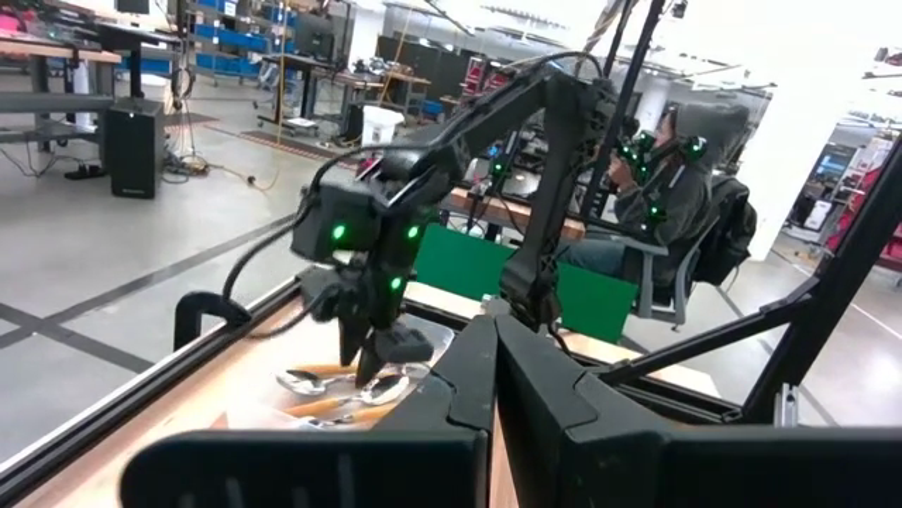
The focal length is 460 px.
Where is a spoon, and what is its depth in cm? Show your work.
Position in the image: (384, 390)
Edges: (307, 416), (409, 382)
Span in the image = √((409 − 307)² + (416 − 382)²) = 108 px
Actual span ≈ 13.7 cm
Depth = focal length × actual span / span in the image = 460 × 13.7 / 108 = 58.4 cm
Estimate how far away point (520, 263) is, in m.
0.674
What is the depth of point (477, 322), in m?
0.101
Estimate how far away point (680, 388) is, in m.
0.725
